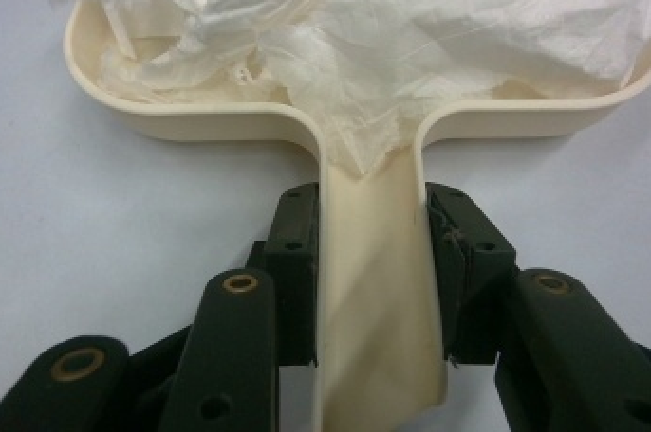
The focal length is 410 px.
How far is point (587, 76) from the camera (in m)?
0.102
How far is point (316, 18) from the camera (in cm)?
10.4
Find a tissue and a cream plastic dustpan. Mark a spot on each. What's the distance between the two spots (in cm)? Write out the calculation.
Tissue: pixel (378, 48), depth ~ 10.4 cm
Cream plastic dustpan: pixel (380, 379), depth ~ 8.5 cm
Difference across the image ~ 7.6 cm
Depth difference = 10.4 - 8.5 = 1.9 cm
Total distance = sqrt(difference across the image**2 + depth difference**2) = sqrt(7.6**2 + 1.9**2) = 7.8 cm
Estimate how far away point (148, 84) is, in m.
0.111
